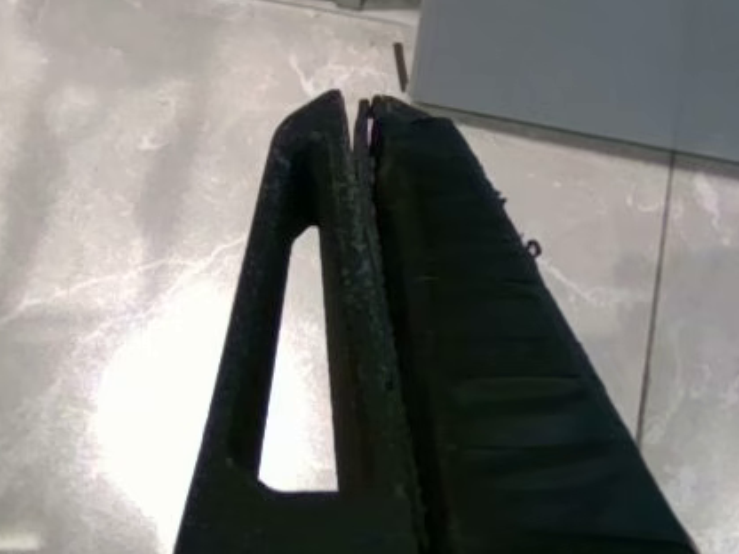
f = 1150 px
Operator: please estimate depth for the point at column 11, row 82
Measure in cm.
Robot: It's about 81.6 cm away.
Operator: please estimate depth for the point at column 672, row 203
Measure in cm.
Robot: It's about 81.1 cm away.
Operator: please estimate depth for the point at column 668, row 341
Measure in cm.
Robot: It's about 79.1 cm away.
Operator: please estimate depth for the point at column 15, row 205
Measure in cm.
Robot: It's about 79.7 cm away.
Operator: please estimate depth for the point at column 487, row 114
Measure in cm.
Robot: It's about 79.9 cm away.
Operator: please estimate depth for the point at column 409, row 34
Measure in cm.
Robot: It's about 83.7 cm away.
